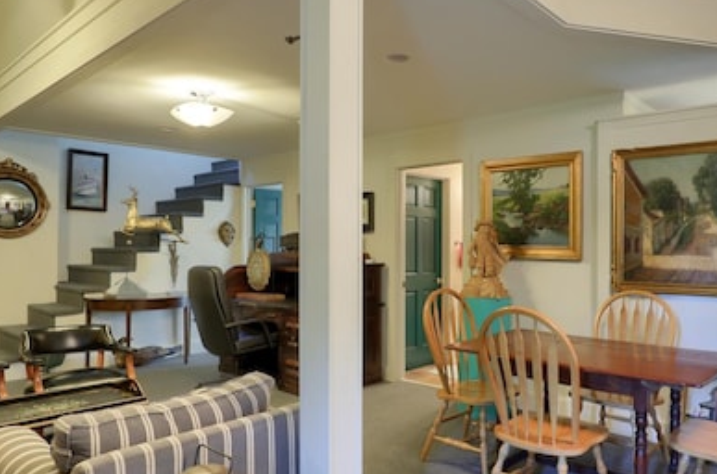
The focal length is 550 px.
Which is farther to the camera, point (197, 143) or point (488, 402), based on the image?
point (197, 143)

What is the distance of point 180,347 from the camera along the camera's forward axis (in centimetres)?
658

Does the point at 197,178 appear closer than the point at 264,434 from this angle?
No

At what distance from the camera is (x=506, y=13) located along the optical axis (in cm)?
257

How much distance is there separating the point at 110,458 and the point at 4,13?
481 cm

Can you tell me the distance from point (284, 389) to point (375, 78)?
9.21ft

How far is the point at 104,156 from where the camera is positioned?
6863 mm

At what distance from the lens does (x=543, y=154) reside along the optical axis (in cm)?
419

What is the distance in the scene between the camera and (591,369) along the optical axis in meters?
2.42

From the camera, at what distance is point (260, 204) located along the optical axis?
7430mm

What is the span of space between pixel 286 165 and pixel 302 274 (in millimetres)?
4820

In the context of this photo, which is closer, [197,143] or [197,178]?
[197,143]

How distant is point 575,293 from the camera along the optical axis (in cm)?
401

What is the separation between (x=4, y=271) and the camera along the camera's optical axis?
5843 mm

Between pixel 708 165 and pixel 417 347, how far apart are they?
3299 mm

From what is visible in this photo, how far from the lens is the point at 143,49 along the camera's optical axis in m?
3.32

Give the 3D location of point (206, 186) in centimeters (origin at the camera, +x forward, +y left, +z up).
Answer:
(719, 191, 64)

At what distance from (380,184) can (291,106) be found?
4.24 feet

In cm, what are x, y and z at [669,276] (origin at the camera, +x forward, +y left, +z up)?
(338, -203, -26)

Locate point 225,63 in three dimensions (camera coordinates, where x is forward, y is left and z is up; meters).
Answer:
(3.50, 0.81, 1.07)

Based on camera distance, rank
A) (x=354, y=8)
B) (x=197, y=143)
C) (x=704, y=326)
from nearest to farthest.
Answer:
(x=354, y=8)
(x=704, y=326)
(x=197, y=143)

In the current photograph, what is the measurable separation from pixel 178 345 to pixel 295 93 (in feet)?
12.2

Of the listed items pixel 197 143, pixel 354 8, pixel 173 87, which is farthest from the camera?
pixel 197 143
